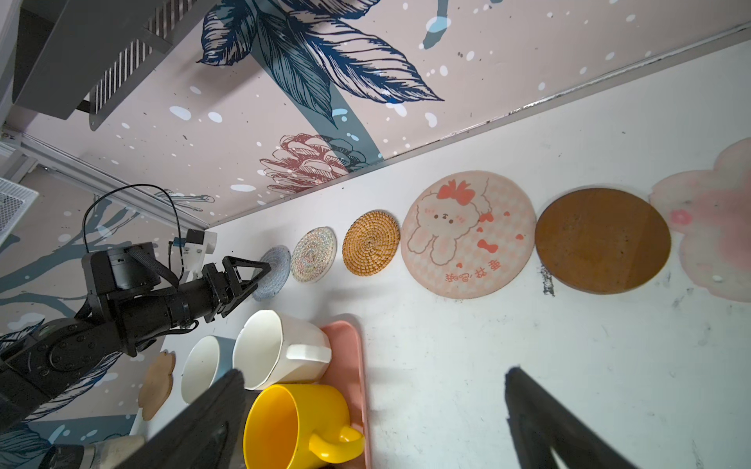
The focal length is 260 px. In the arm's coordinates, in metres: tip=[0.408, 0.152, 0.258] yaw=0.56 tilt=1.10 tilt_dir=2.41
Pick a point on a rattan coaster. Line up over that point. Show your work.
Rattan coaster: pixel (371, 240)
Spot straight below the gripper: (486, 397)
Error right in the image ~ -0.131 m
Error up in the image ~ 0.212 m
Image right, in the arm's axes = (cos(yaw), sin(yaw)) = (cos(0.56), sin(0.56)) = (0.847, 0.531)
Image up, in the arm's axes = (-sin(yaw), cos(yaw)) = (-0.531, 0.847)
Move = error right * image right + error up * image up = -0.131 * (0.847, 0.531) + 0.212 * (-0.531, 0.847) = (-0.224, 0.110) m
Goal = tip + move = (0.408, 0.152) + (-0.224, 0.110) = (0.184, 0.262) m
Length of the move = sqrt((-0.224)**2 + 0.110**2) = 0.250 m
Lined up before the move (within 0.02 m)? 0.250 >= 0.02, so no
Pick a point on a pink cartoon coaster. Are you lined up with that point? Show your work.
Pink cartoon coaster: pixel (468, 230)
Spot straight below the gripper: (486, 397)
Error right in the image ~ 0.019 m, after correcting for the viewing angle (in raw pixels, the point is left of the landing spot)
Error up in the image ~ 0.183 m
Image right, in the arm's axes = (cos(yaw), sin(yaw)) = (cos(0.56), sin(0.56)) = (0.847, 0.531)
Image up, in the arm's axes = (-sin(yaw), cos(yaw)) = (-0.531, 0.847)
Move = error right * image right + error up * image up = 0.019 * (0.847, 0.531) + 0.183 * (-0.531, 0.847) = (-0.081, 0.165) m
Goal = tip + move = (0.408, 0.152) + (-0.081, 0.165) = (0.327, 0.317) m
Length of the move = sqrt((-0.081)**2 + 0.165**2) = 0.184 m
Lined up (within 0.02 m)? 0.184 >= 0.02, so no
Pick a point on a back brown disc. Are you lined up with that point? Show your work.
Back brown disc: pixel (600, 233)
Spot straight below the gripper: (486, 397)
Error right in the image ~ 0.147 m
Error up in the image ~ 0.133 m
Image right, in the arm's axes = (cos(yaw), sin(yaw)) = (cos(0.56), sin(0.56)) = (0.847, 0.531)
Image up, in the arm's axes = (-sin(yaw), cos(yaw)) = (-0.531, 0.847)
Move = error right * image right + error up * image up = 0.147 * (0.847, 0.531) + 0.133 * (-0.531, 0.847) = (0.054, 0.191) m
Goal = tip + move = (0.408, 0.152) + (0.054, 0.191) = (0.462, 0.343) m
Length of the move = sqrt(0.054**2 + 0.191**2) = 0.198 m
Lined up (within 0.02 m)? 0.198 >= 0.02, so no
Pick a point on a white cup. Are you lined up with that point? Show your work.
White cup: pixel (282, 349)
Spot straight below the gripper: (486, 397)
Error right in the image ~ -0.188 m
Error up in the image ~ 0.046 m
Image right, in the arm's axes = (cos(yaw), sin(yaw)) = (cos(0.56), sin(0.56)) = (0.847, 0.531)
Image up, in the arm's axes = (-sin(yaw), cos(yaw)) = (-0.531, 0.847)
Move = error right * image right + error up * image up = -0.188 * (0.847, 0.531) + 0.046 * (-0.531, 0.847) = (-0.184, -0.061) m
Goal = tip + move = (0.408, 0.152) + (-0.184, -0.061) = (0.224, 0.091) m
Length of the move = sqrt((-0.184)**2 + (-0.061)**2) = 0.194 m
Lined up (within 0.02 m)? 0.194 >= 0.02, so no
